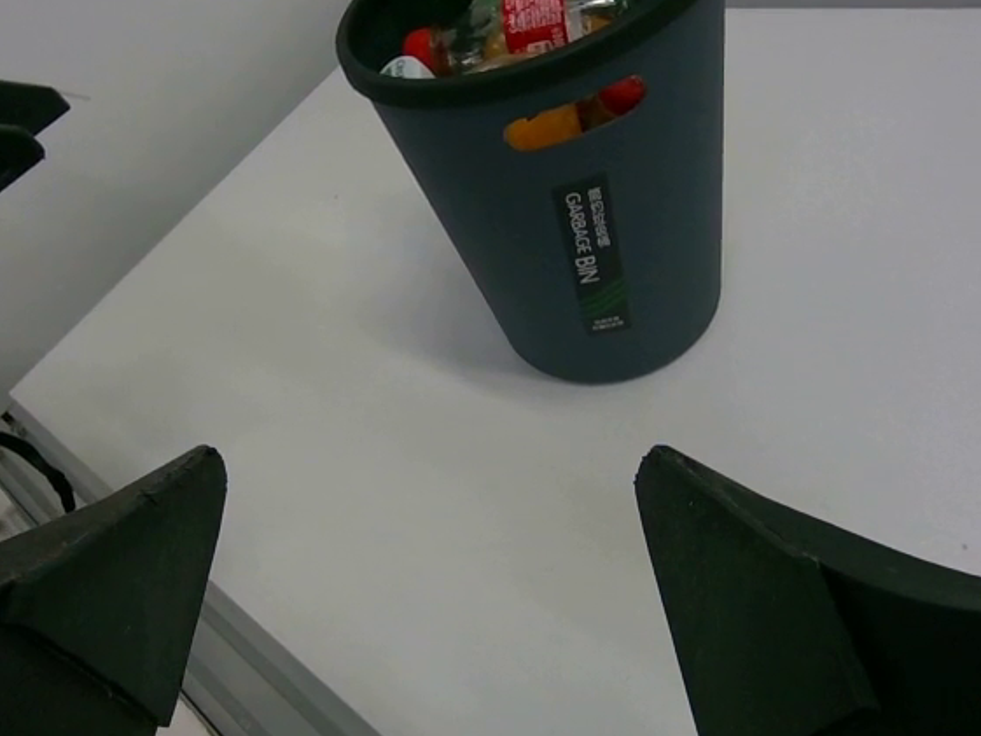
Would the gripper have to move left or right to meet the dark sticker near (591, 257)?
Right for the dark sticker near (591, 257).

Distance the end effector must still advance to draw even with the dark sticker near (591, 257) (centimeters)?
18.9 centimeters from the fingertips.

